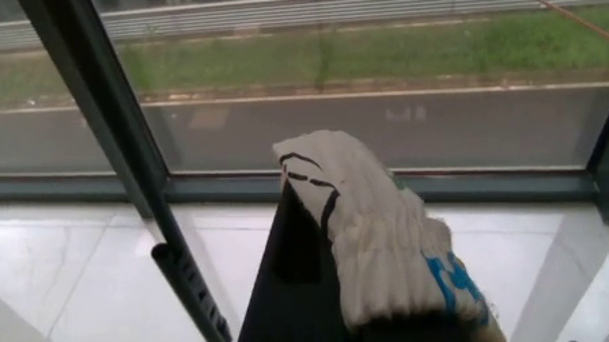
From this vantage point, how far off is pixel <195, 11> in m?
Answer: 1.19
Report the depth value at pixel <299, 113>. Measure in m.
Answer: 1.40
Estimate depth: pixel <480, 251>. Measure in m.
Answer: 1.35
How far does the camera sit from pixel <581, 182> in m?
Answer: 1.41
